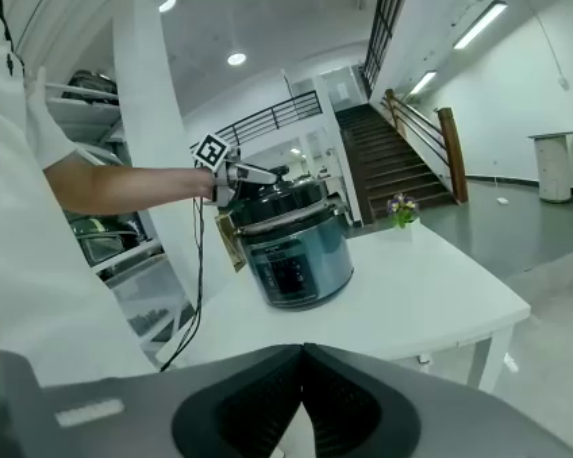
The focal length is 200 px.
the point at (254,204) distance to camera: 16 in
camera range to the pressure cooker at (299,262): 15 in
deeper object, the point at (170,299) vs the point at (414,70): the point at (414,70)
